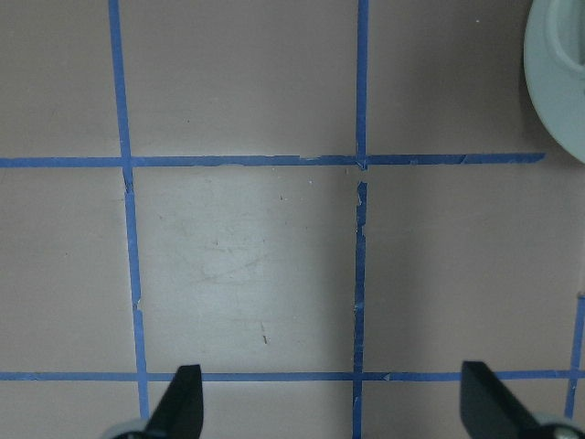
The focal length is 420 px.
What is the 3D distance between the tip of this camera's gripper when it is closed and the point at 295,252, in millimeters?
288

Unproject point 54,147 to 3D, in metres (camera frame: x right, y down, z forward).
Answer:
(-0.243, -0.074, 0.429)

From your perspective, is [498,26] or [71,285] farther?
[71,285]

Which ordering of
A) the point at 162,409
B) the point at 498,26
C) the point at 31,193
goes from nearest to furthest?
the point at 162,409, the point at 498,26, the point at 31,193

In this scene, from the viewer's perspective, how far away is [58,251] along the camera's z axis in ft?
1.471

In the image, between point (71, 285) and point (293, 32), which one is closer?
point (293, 32)

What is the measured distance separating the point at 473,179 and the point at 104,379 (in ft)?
1.487

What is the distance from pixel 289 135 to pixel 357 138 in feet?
0.225

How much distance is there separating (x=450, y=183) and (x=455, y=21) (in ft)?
0.507

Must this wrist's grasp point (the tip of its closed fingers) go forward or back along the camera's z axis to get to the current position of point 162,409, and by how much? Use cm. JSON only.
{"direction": "back", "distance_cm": 4.4}

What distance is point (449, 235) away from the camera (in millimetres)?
442

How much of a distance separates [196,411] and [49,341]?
0.413 m

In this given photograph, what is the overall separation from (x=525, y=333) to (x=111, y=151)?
477 millimetres

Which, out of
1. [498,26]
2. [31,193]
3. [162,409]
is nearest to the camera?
[162,409]

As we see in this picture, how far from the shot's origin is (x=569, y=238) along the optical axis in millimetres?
441

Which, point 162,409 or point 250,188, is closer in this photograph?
point 162,409

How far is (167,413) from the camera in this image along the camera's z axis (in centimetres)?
11.4

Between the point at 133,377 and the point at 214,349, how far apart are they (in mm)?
97

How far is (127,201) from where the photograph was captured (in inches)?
17.25

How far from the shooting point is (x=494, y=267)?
44.8 cm

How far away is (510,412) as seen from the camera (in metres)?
0.112

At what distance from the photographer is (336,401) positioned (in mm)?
478

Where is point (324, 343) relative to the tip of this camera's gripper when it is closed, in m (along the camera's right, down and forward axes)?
(0.020, 0.077, 0.305)

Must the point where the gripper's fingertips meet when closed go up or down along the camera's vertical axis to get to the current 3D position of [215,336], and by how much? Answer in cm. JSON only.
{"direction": "down", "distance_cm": 6.8}

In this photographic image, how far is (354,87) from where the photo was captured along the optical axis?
416mm

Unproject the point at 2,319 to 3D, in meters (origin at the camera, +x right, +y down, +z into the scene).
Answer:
(-0.321, 0.108, 0.462)

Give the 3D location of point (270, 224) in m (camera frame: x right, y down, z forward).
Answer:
(-0.026, 0.003, 0.441)
